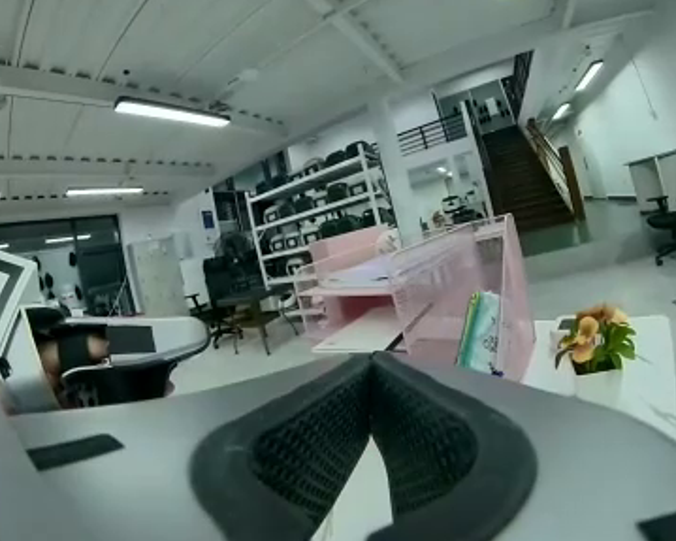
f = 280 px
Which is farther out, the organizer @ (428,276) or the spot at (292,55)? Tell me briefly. The more distant is the spot at (292,55).
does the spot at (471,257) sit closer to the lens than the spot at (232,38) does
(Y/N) Y.
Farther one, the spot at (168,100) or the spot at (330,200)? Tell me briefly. The spot at (330,200) is further away.
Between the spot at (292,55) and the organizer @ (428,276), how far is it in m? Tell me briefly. I'd say 2.86m.
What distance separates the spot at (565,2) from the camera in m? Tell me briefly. It's about 1.38m away.
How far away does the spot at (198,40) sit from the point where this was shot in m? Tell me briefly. Maybe 1.80m.
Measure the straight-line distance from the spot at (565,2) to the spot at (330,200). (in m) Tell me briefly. My estimate is 3.43m.
